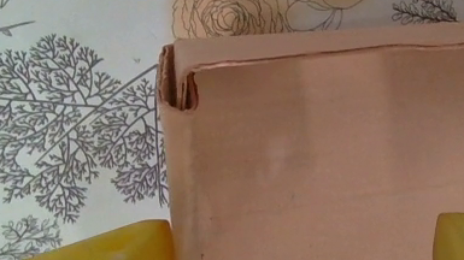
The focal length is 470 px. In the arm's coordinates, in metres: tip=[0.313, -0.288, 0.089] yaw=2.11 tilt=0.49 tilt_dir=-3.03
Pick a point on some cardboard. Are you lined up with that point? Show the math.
Cardboard: pixel (319, 147)
Where the gripper would land: (264, 176)
Error right in the picture: about 0.017 m
Error up in the picture: about 0.009 m
Picture right, in the arm's axes = (cos(yaw), sin(yaw)) = (cos(2.11), sin(2.11)) = (-0.513, 0.858)
Picture up, in the arm's axes = (-sin(yaw), cos(yaw)) = (-0.858, -0.513)
Move = error right * picture right + error up * picture up = 0.017 * (-0.513, 0.858) + 0.009 * (-0.858, -0.513) = (-0.016, 0.010) m
Goal = tip + move = (0.313, -0.288) + (-0.016, 0.010) = (0.297, -0.278) m
Length of the move = sqrt((-0.016)^2 + 0.010^2) = 0.019 m
Lined up (within 0.02 m)? 0.019 < 0.02, so yes
